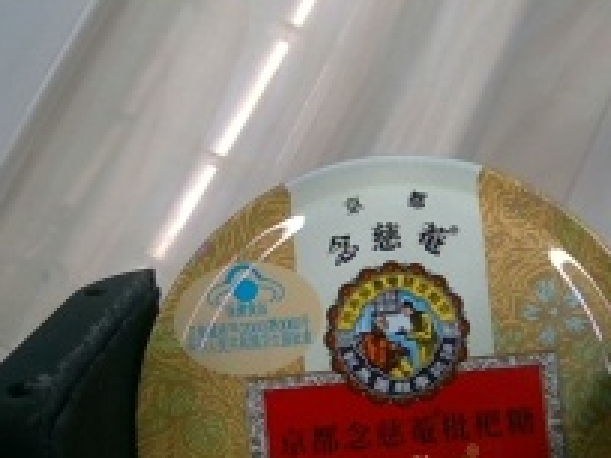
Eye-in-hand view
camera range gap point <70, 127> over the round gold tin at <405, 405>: 15.7 cm
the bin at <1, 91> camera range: 23.7 cm
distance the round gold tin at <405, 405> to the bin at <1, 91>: 21.2 cm
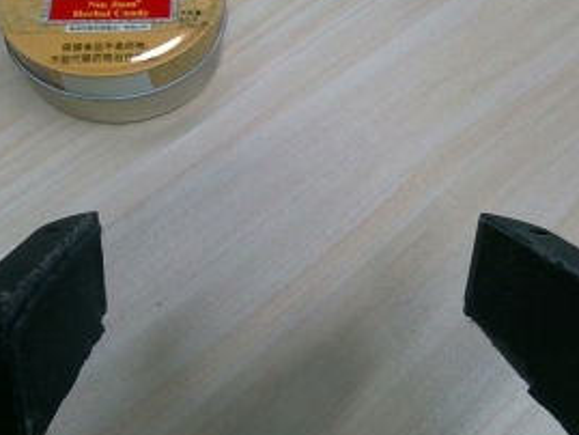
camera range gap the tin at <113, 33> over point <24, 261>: 6.2 cm
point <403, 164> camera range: 15.3 cm
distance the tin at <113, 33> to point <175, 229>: 6.0 cm
